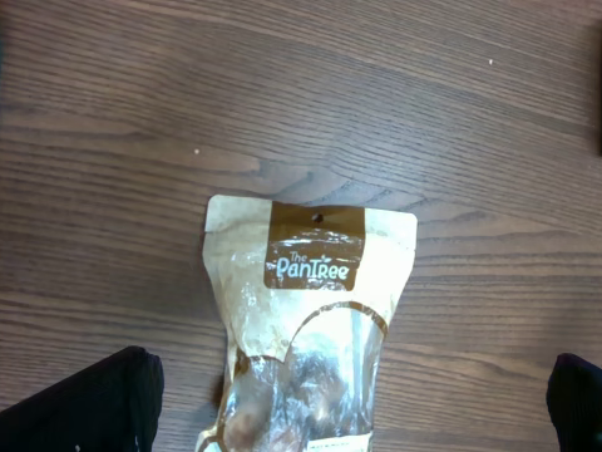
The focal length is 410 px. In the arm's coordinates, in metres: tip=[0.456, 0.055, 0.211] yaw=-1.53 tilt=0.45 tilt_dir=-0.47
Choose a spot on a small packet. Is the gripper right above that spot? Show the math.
Small packet: pixel (309, 265)
Spot straight below the gripper: (285, 257)
Error right in the image ≈ 0.017 m
Error up in the image ≈ -0.006 m
Image right, in the arm's axes = (cos(yaw), sin(yaw)) = (cos(-1.53), sin(-1.53)) = (0.041, -0.999)
Image up, in the arm's axes = (-sin(yaw), cos(yaw)) = (0.999, 0.041)
Move = error right × image right + error up × image up = 0.017 × (0.041, -0.999) + (-0.006) × (0.999, 0.041) = (-0.005, -0.017) m
New position = tip + move = (0.456, 0.055) + (-0.005, -0.017) = (0.451, 0.038) m
Distance to move = √((-0.005)² + (-0.017)²) = 0.018 m
Lined up (within 0.02 m)? 0.018 < 0.02, so yes
